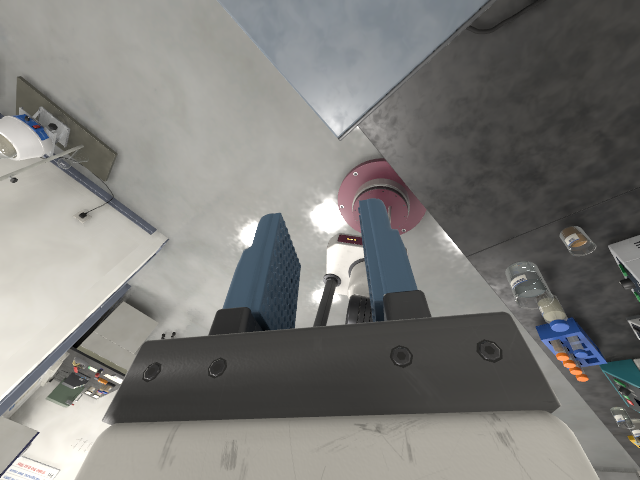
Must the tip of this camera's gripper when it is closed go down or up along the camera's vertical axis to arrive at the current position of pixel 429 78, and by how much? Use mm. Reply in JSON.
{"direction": "up", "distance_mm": 376}

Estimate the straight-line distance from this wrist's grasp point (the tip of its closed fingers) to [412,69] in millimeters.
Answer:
387

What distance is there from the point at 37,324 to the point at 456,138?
8.161 feet

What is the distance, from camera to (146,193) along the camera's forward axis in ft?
7.259

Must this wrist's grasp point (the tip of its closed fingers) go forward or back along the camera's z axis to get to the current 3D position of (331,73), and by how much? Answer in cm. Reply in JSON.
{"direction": "forward", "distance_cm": 29.1}

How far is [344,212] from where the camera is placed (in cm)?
181.3

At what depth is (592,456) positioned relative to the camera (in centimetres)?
323.2

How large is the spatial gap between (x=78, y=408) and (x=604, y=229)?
20.369 ft

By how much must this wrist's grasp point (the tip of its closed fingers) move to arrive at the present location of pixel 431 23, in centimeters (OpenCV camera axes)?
(14.6, -28.8, 22.7)

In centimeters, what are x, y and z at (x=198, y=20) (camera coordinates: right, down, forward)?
(-61.2, -110.5, 135.0)

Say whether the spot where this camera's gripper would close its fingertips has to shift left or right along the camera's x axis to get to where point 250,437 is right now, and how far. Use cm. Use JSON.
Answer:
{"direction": "left", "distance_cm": 1.7}

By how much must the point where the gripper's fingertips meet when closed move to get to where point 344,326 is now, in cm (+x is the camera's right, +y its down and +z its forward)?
(0.3, 2.3, -6.5)

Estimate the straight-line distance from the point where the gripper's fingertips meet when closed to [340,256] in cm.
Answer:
105.7

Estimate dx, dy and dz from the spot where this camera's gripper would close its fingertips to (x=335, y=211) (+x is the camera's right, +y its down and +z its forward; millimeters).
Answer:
(105, -198, 1750)

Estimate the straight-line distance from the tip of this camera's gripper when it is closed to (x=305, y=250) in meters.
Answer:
2.066

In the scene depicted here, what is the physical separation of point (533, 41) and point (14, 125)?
8.615 ft

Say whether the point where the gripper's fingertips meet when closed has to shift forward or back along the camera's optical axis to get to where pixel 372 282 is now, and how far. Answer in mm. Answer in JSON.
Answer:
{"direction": "back", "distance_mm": 48}

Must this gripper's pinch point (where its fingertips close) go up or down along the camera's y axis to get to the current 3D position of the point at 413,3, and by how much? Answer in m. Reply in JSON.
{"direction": "up", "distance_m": 0.307}

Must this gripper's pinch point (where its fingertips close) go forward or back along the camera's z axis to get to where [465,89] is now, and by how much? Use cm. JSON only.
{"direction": "forward", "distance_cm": 49.2}

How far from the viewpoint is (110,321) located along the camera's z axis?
3.134 m
